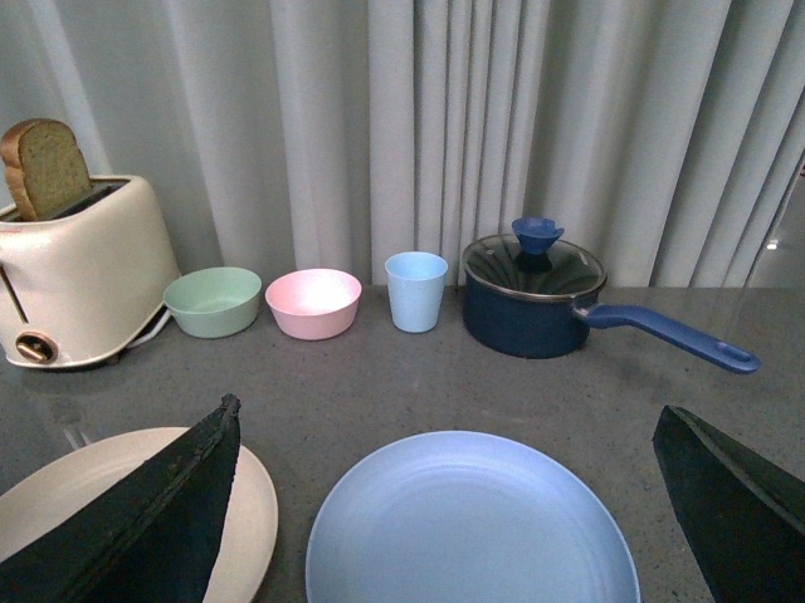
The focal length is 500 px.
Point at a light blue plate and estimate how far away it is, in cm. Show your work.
Location: (445, 515)
Endpoints: (317, 516), (610, 516)
Size in the image = 610 - 317 = 293 px
Real size ≈ 21.6 cm
Depth = focal length × real size / size in the image = 500 × 21.6 / 293 = 36.9 cm
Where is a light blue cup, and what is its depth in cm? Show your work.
Location: (420, 307)
Endpoints: (416, 251), (416, 332)
Size in the image = 332 - 251 = 81 px
Real size ≈ 10.3 cm
Depth = focal length × real size / size in the image = 500 × 10.3 / 81 = 63.6 cm
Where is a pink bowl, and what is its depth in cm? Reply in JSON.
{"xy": [311, 302], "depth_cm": 65.6}
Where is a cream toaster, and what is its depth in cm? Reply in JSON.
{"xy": [88, 273], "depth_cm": 50.2}
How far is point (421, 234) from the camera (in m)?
0.68
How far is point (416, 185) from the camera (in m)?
0.66
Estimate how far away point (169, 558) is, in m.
0.07
